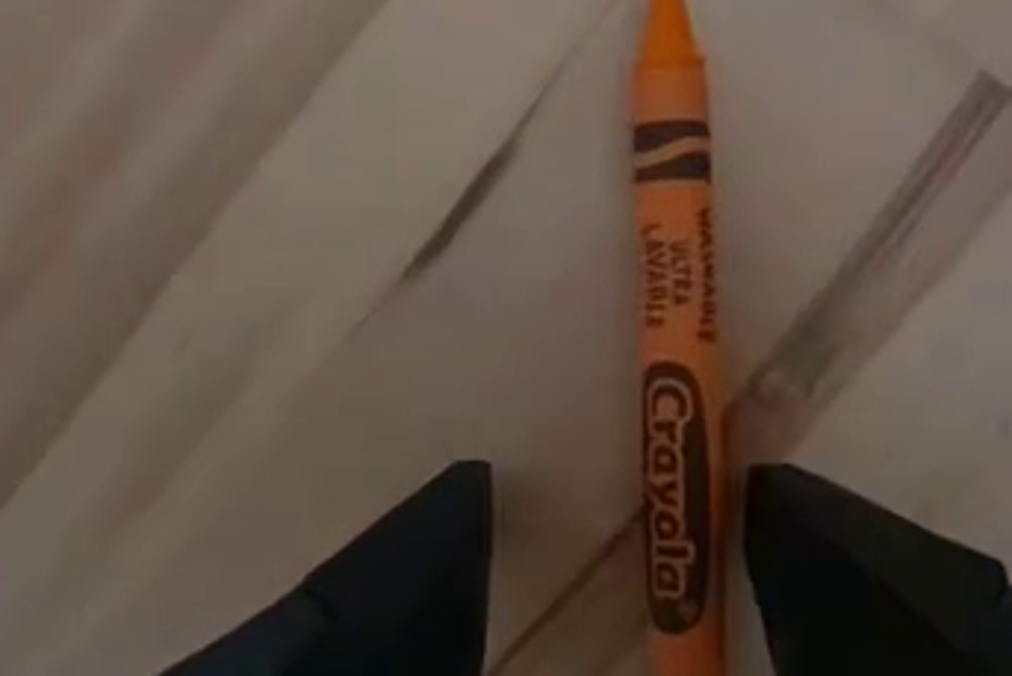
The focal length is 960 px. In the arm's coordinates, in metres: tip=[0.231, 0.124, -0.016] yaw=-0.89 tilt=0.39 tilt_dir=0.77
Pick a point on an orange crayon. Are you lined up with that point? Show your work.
Orange crayon: at (671, 391)
Going straight down, the gripper lands at: (643, 508)
Gap right in the image ≈ 0.003 m
Gap up in the image ≈ 0.015 m
Image right, in the arm's axes = (cos(yaw), sin(yaw)) = (cos(-0.89), sin(-0.89)) = (0.629, -0.777)
Image up, in the arm's axes = (-sin(yaw), cos(yaw)) = (0.777, 0.629)
Move = gap right · image right + gap up · image up = 0.003 · (0.629, -0.777) + 0.015 · (0.777, 0.629) = (0.014, 0.007) m
New position = tip + move = (0.231, 0.124) + (0.014, 0.007) = (0.245, 0.131) m
Length of the move = √(0.014² + 0.007²) = 0.016 m
Lined up (within 0.02 m)? 0.016 < 0.02, so yes
